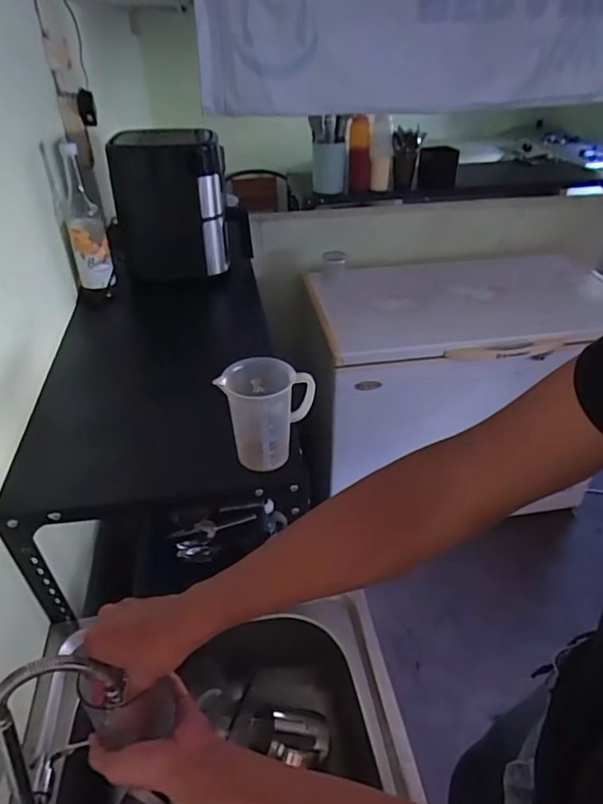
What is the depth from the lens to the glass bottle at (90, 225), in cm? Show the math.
Edges: (64, 140), (101, 291)
Actual size parallel to the image plane ≈ 32.0 cm
Size in pixels = √((101 - 64)² + (291 - 140)²) = 155 px
Focal length ≈ 510 px
Depth = focal length · actual size / size in pixels = 510 · 32.0 / 155 = 105.3 cm
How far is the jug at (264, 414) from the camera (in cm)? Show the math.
Edges: (264, 356), (264, 472)
Actual size parallel to the image plane ≈ 15.9 cm
Size in pixels = 472 - 356 = 116 px
Depth = focal length · actual size / size in pixels = 510 · 15.9 / 116 = 69.9 cm
